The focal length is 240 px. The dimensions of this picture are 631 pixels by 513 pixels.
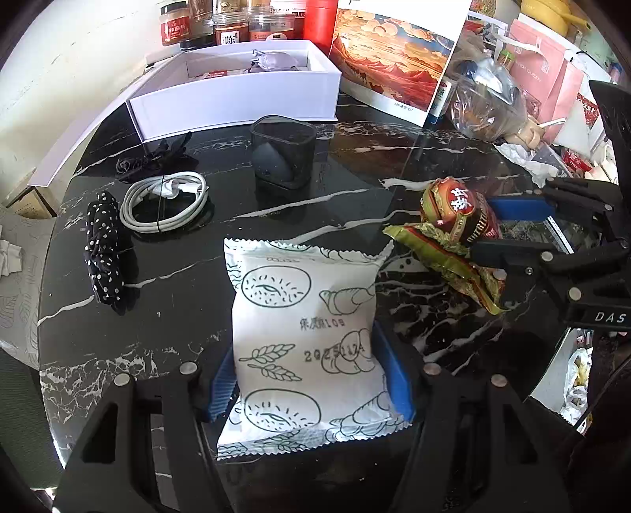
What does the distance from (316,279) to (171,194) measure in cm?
13.9

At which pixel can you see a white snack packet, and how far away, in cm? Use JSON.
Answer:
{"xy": [303, 320], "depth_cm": 8.5}

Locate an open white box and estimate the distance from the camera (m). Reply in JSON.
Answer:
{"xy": [236, 91], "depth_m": 0.190}

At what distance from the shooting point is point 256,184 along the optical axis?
18.2 centimetres

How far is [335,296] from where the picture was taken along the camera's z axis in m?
0.09

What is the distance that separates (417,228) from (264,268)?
8.9 centimetres

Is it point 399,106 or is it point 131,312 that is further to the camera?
point 399,106

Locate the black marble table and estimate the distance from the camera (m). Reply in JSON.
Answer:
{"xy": [165, 315], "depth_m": 0.123}

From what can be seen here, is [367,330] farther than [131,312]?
No

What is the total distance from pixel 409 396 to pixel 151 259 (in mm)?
167

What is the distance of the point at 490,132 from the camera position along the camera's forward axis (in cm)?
26.6

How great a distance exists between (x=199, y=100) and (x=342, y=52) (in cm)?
21.9

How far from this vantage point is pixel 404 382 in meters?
0.07

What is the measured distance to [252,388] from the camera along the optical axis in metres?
0.08

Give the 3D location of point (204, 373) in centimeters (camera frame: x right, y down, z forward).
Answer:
(-3.6, 4.0, 6.9)

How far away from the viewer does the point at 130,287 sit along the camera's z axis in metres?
0.13

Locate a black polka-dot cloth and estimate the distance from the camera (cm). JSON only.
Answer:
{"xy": [103, 252], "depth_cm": 11.4}

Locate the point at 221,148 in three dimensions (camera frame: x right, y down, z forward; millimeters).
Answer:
(-85, -100, 203)

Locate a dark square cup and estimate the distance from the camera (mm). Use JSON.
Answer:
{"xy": [282, 156], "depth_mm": 152}

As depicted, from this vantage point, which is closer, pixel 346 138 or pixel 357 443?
pixel 357 443

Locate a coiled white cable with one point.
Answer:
(165, 199)

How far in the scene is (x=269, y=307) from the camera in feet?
0.29

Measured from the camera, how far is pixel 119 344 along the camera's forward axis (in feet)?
0.36
